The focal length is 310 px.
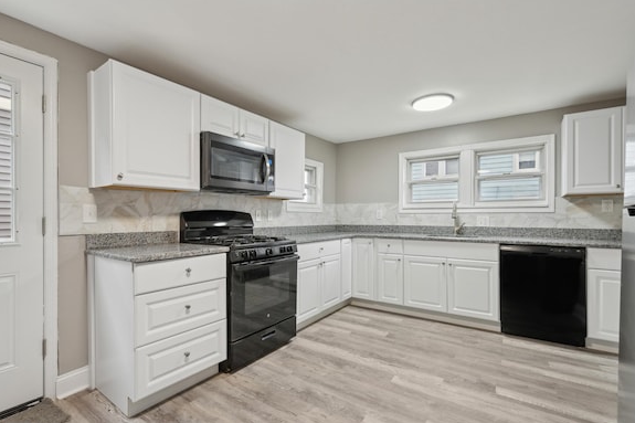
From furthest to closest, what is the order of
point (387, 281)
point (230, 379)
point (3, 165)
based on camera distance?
point (387, 281) → point (230, 379) → point (3, 165)

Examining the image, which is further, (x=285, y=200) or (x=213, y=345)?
(x=285, y=200)

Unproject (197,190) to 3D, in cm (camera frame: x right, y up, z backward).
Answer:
(-95, 17, -245)

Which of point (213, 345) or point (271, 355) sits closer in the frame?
point (213, 345)

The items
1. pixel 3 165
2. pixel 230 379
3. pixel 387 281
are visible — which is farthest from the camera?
pixel 387 281

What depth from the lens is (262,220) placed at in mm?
3496

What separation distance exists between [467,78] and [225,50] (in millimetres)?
1980

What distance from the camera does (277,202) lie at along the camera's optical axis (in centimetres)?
373

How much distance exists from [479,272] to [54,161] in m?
3.72

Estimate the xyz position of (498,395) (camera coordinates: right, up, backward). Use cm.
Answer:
(117, -120, -207)

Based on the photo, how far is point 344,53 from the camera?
228cm

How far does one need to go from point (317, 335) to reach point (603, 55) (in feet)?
10.5

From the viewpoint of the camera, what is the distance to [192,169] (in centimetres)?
240

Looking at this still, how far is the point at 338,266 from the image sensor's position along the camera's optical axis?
3.76m

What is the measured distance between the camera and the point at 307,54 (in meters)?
2.29

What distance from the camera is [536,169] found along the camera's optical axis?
365cm

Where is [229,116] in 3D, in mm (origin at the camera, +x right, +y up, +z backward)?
(-767, 821, -2694)

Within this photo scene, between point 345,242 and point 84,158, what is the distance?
2.76 metres

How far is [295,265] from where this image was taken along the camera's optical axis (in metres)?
2.91

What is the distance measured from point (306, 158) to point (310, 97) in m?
1.26

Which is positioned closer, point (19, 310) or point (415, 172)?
point (19, 310)

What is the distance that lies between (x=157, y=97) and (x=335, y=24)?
4.26ft

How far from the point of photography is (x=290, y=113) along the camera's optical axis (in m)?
3.52
